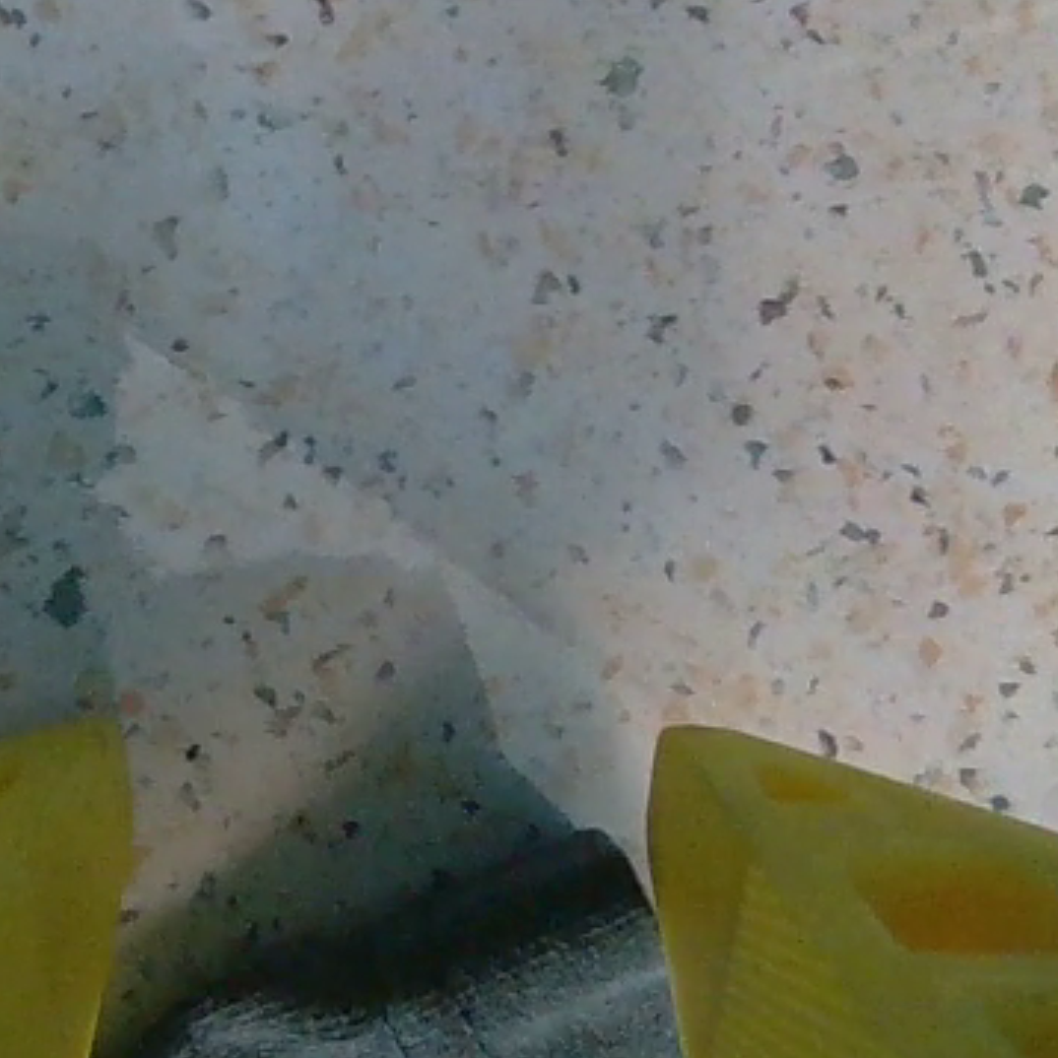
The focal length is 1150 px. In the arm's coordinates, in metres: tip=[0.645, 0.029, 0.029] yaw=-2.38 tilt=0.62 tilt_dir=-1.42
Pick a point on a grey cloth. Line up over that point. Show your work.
Grey cloth: at (524, 967)
Where the gripper would land: (347, 752)
Error right in the picture ≈ 0.013 m
Error up in the picture ≈ -0.018 m
Picture right, in the arm's axes = (cos(yaw), sin(yaw)) = (cos(-2.38), sin(-2.38)) = (-0.724, -0.690)
Picture up, in the arm's axes = (-sin(yaw), cos(yaw)) = (0.690, -0.724)
Move = error right × picture right + error up × picture up = 0.013 × (-0.724, -0.690) + (-0.018) × (0.690, -0.724) = (-0.022, 0.004) m
Target = tip + move = (0.645, 0.029) + (-0.022, 0.004) = (0.623, 0.033) m
Length of the move = √((-0.022)² + 0.004²) = 0.022 m
Lined up before moving (within 0.02 m)? 0.022 ≥ 0.02, so no
